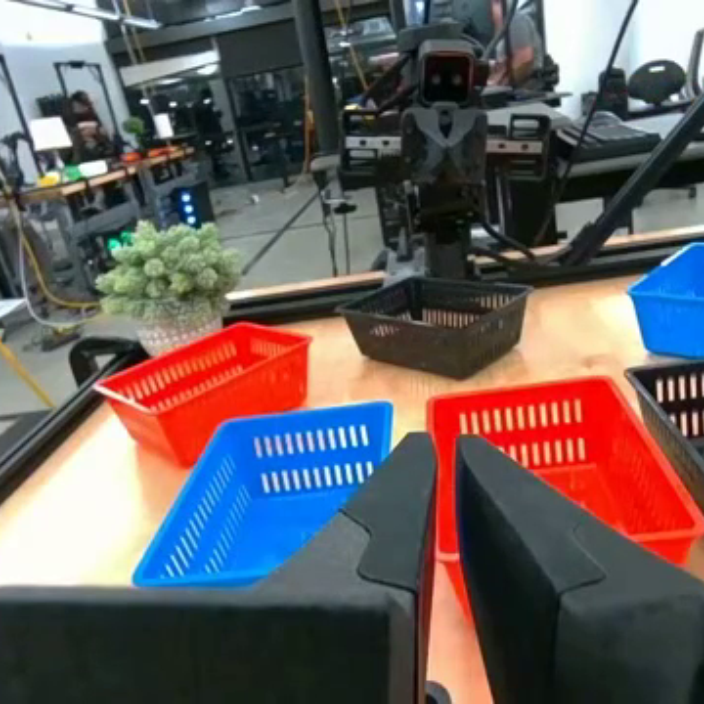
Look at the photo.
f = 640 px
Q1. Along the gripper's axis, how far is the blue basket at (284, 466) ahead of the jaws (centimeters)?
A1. around 26.7 centimetres

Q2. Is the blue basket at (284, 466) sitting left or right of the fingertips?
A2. left

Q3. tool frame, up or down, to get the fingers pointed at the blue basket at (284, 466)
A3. down

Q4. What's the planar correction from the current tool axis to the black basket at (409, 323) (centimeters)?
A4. right by 1.2 centimetres and down by 10.6 centimetres

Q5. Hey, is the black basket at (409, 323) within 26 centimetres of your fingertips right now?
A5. nope

